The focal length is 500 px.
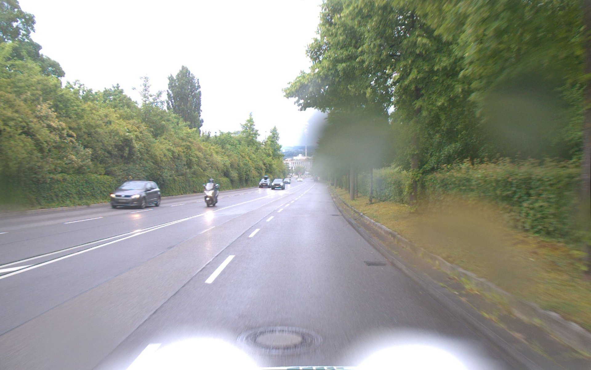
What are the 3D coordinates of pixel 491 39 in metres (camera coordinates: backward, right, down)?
(-5.70, 2.19, -1.56)

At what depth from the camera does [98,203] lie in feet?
89.0

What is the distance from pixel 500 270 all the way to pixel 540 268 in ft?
1.59

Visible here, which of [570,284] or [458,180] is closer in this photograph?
[570,284]

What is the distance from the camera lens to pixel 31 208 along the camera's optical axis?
833 inches

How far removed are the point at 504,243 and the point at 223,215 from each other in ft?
52.0

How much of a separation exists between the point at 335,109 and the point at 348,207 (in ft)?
35.8

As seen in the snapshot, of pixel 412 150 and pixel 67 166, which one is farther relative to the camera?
pixel 67 166

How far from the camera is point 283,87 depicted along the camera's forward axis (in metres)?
16.4

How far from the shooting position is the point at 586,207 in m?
6.93

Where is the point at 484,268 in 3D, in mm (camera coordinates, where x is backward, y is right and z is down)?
(-6940, 2567, 1142)

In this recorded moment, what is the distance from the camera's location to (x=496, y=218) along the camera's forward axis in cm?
1052

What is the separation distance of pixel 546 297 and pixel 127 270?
658 centimetres

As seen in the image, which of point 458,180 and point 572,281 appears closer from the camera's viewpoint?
point 572,281

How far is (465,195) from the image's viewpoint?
12.0 metres

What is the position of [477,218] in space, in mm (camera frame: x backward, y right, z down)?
(-11582, 4135, 808)

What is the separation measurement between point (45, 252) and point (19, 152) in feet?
38.4

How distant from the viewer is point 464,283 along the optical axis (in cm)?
687

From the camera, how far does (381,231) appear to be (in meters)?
14.2

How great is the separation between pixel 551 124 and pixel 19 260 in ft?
42.6

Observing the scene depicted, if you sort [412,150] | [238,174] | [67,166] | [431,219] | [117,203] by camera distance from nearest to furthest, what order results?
[431,219]
[412,150]
[67,166]
[117,203]
[238,174]

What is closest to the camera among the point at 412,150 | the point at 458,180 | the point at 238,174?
the point at 458,180

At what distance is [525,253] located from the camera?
7.21m
